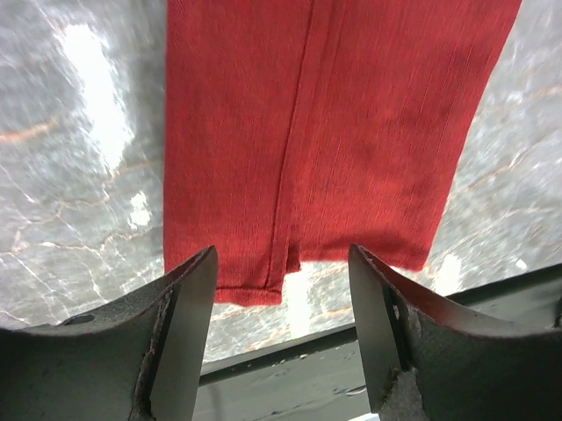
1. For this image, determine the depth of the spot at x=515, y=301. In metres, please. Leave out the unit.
0.331
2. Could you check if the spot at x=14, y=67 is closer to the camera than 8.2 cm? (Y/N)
N
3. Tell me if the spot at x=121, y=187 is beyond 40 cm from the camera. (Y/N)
N
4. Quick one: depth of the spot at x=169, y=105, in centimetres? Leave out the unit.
15.8
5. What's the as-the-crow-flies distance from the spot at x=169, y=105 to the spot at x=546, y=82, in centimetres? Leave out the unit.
23.0
